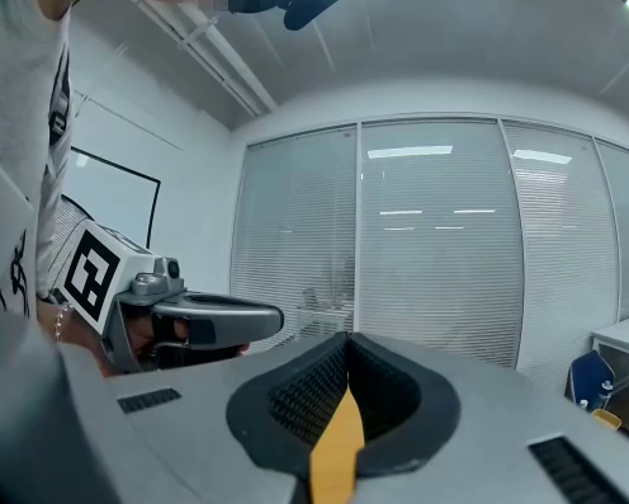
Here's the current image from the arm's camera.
Quick one: depth of the surface at column 218, row 278?
1.74 m

Estimate the distance from the camera to the surface at column 350, row 60.
1.50 m

Let me know the depth of the surface at column 340, row 175.
1.41 m

